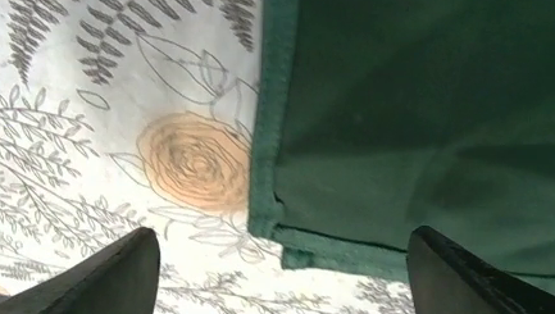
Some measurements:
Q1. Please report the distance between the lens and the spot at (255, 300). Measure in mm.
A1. 211 mm

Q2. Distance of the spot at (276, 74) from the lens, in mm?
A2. 138 mm

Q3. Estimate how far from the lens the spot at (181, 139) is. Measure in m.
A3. 0.160 m

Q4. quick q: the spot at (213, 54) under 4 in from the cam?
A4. no

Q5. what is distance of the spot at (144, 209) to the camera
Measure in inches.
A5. 7.3 in

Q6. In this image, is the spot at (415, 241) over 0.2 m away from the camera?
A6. no

